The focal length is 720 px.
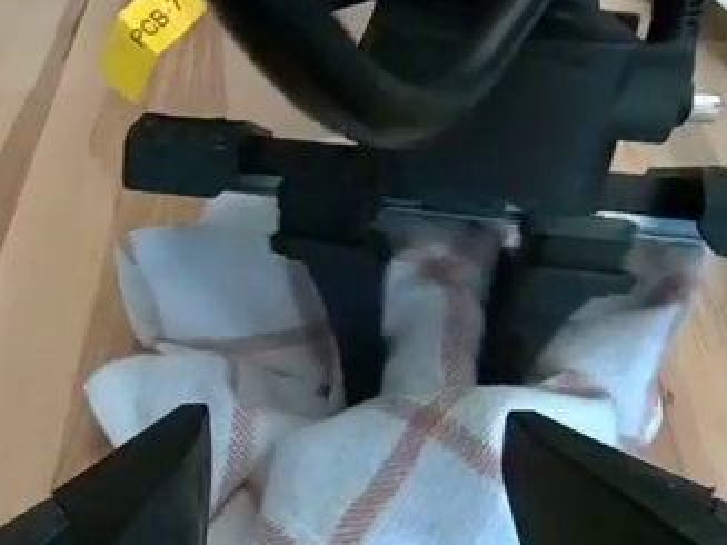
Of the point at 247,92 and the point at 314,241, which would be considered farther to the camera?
the point at 247,92

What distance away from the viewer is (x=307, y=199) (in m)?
0.20

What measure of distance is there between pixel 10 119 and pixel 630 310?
0.28 m

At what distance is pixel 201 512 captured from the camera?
0.09 meters

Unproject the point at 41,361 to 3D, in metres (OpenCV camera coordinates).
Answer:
(-0.119, 0.033, 0.253)

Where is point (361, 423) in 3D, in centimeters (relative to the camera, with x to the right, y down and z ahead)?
(-0.1, 3.9, 18.4)

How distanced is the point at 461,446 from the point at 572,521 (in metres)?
0.09

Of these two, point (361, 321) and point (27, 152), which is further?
point (27, 152)

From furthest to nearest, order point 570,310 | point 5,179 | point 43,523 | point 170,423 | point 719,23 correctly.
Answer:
1. point 719,23
2. point 5,179
3. point 570,310
4. point 170,423
5. point 43,523

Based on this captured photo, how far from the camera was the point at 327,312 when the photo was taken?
210 millimetres

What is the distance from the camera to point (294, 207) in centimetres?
20.5

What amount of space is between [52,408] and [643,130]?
0.664ft

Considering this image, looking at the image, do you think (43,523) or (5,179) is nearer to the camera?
(43,523)

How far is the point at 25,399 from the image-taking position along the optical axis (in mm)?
244

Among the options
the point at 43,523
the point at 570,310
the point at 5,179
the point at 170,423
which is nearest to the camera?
the point at 43,523

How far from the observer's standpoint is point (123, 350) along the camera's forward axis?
0.851ft

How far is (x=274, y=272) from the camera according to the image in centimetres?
23.8

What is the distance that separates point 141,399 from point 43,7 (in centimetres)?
26.7

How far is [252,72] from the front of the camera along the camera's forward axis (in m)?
0.36

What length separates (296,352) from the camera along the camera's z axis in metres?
0.24

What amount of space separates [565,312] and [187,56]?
0.826 ft

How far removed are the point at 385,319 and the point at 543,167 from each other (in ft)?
0.21

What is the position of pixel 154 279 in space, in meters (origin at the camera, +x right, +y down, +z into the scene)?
(-0.072, 0.002, 0.242)
